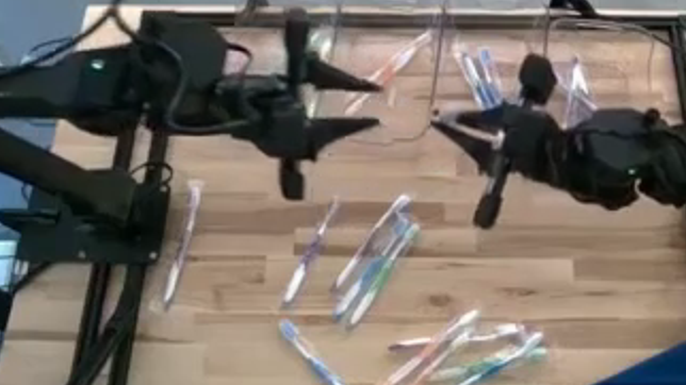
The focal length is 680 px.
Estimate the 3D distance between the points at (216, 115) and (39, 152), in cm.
34.3
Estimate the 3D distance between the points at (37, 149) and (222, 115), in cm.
34.5
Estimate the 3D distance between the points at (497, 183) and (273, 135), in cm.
23.7
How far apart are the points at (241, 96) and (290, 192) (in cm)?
10.7
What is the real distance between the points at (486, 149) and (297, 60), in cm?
20.7
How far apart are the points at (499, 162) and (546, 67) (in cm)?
11.0
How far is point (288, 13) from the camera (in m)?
0.608
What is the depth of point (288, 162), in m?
0.659
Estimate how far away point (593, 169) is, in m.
0.638
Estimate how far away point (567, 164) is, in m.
0.674
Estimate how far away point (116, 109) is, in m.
0.576
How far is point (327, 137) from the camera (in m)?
0.657
